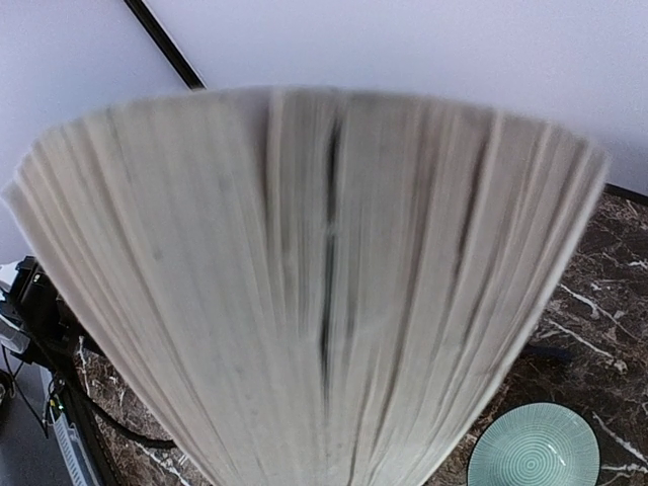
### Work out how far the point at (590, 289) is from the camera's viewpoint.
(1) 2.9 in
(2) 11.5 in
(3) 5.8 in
2

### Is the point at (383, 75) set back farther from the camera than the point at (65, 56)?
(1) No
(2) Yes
1

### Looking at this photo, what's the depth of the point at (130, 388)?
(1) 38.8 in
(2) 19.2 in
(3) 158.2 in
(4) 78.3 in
2

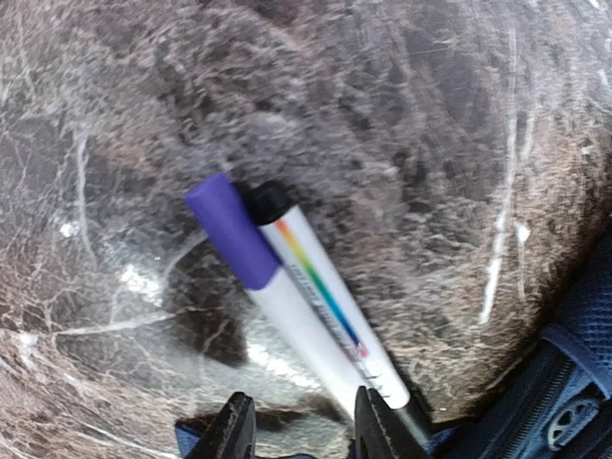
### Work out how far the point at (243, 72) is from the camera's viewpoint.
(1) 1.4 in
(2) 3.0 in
2

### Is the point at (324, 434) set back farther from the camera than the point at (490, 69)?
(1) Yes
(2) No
1

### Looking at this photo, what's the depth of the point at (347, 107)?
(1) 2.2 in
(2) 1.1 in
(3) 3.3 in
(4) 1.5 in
3

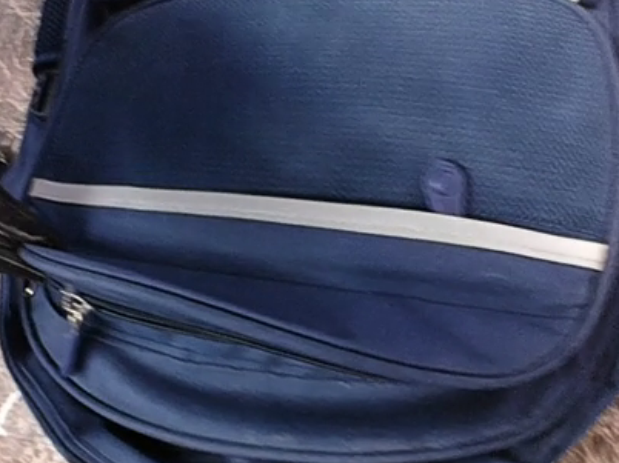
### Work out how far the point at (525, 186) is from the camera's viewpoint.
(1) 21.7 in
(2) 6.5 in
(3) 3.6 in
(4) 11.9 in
2

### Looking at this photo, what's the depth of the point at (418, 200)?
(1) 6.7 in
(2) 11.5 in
1

